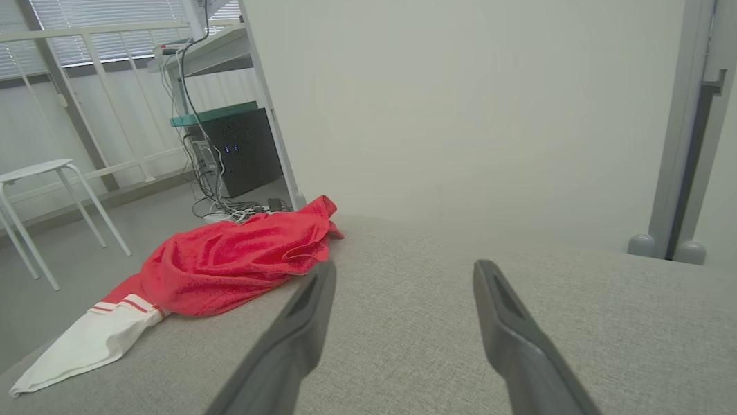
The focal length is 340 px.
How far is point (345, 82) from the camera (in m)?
0.81
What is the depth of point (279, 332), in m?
0.08
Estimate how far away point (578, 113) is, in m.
0.56
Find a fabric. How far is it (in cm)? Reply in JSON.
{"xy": [698, 347], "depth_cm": 21.0}
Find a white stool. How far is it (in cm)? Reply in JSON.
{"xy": [55, 165], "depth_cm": 128.5}
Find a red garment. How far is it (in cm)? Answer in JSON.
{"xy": [237, 274], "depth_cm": 34.3}
